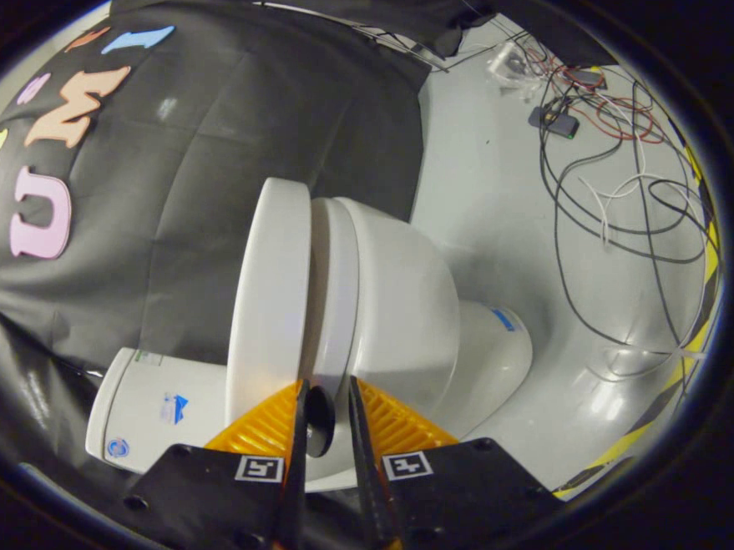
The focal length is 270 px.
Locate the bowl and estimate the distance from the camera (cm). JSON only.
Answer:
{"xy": [402, 315], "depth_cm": 15.9}

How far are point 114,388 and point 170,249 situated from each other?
0.40 m

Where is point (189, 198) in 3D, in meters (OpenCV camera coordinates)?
(-0.403, -0.208, 0.511)

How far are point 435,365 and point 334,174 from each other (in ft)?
1.99

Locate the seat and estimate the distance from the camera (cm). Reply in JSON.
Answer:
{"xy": [331, 299], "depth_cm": 14.4}

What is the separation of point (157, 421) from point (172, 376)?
11.0cm

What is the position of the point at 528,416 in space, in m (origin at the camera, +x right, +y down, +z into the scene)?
(0.278, 0.263, 0.335)

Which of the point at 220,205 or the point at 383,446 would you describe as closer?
the point at 383,446

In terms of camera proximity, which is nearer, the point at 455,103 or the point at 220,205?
the point at 220,205

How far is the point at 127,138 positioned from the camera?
15.10 inches

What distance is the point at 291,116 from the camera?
548mm

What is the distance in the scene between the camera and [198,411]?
326 mm

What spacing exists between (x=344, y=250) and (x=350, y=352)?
68 millimetres

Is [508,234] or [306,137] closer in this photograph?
[508,234]

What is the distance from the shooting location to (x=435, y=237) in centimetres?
65.4

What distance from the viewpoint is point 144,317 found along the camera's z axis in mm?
536

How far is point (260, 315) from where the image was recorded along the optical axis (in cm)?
12.5

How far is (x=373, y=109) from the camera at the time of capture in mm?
633

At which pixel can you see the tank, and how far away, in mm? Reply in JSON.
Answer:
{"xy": [150, 408], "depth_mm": 284}

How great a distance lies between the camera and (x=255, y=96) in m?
0.49

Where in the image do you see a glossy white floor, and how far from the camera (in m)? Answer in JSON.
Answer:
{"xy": [509, 217], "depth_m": 0.467}
